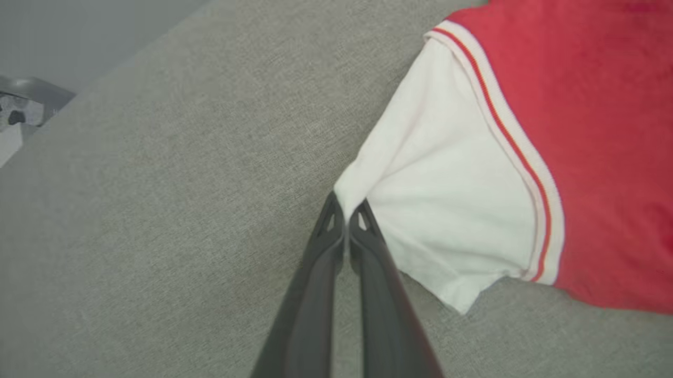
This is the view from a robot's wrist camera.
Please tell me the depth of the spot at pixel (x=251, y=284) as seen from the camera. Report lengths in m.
0.164
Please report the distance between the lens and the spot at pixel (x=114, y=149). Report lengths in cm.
19.0
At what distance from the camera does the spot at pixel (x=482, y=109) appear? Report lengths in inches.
5.9
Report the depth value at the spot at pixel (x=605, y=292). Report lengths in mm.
136
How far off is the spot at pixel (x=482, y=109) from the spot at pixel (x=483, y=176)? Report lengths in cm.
4.0
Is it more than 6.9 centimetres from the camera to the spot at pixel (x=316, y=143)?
yes
